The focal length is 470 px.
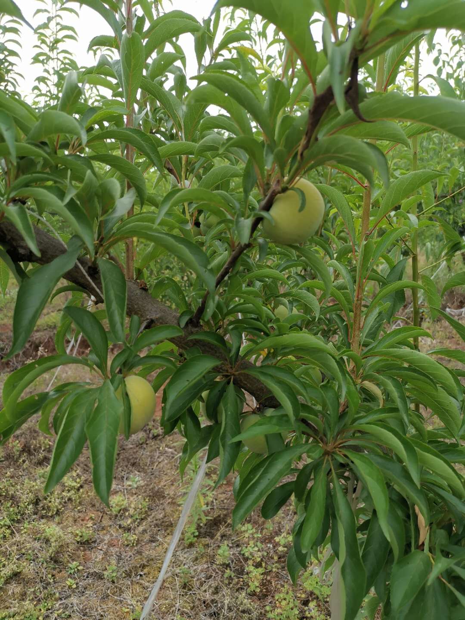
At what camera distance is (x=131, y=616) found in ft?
6.15

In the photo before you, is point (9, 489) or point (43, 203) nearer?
point (43, 203)

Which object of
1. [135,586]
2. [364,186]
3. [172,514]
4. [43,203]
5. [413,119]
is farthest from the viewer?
[172,514]

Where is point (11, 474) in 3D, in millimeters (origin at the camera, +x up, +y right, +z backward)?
(-937, -1257, -2674)

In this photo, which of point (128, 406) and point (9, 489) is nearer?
point (128, 406)

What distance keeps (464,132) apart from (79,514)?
2.57 meters

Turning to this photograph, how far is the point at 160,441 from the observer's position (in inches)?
120

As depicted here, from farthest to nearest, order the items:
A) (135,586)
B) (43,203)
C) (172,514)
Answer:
1. (172,514)
2. (135,586)
3. (43,203)

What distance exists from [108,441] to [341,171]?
533mm

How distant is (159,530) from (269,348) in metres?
1.90

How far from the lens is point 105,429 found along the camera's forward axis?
519 mm

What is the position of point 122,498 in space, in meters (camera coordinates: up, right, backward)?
(-1.01, -0.59, -2.52)

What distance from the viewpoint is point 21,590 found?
6.60 ft

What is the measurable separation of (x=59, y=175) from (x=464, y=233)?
3913 mm

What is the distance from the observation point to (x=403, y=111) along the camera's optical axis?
0.44 metres

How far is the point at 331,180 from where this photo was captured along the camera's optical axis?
1.53 meters

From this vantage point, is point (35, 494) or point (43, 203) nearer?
point (43, 203)

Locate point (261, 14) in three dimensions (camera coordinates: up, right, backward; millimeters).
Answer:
(268, 26, -427)

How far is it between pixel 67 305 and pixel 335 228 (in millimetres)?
865

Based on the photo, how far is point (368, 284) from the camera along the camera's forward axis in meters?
2.14

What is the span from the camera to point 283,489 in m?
0.77

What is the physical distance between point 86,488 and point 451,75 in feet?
10.8

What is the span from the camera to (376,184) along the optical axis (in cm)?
110
